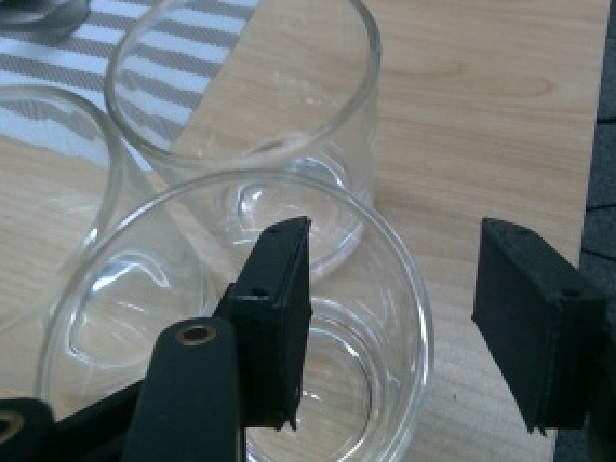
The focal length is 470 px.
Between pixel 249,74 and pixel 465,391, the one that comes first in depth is pixel 465,391.
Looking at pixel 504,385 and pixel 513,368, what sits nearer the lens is pixel 513,368.
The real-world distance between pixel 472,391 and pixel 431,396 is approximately 0.5 inches.
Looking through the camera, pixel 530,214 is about 7.1 inches away.
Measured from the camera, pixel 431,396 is 6.2 inches away.
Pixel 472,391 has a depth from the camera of 6.1 inches.
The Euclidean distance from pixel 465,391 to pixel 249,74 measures 5.8 inches.
